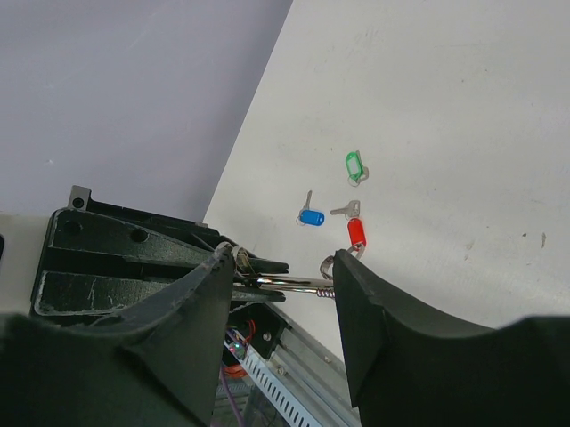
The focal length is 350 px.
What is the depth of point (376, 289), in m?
0.10
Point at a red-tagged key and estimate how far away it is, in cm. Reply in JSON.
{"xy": [354, 224], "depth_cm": 49.1}
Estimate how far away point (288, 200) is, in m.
0.61
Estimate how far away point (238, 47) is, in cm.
78.5
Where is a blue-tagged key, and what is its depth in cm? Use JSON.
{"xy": [309, 217], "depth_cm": 55.7}
